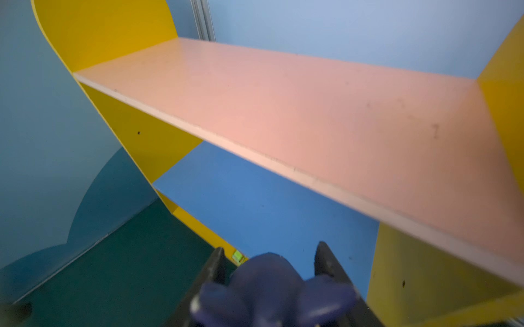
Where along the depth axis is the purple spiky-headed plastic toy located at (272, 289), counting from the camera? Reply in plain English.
Its depth is about 2.6 inches.
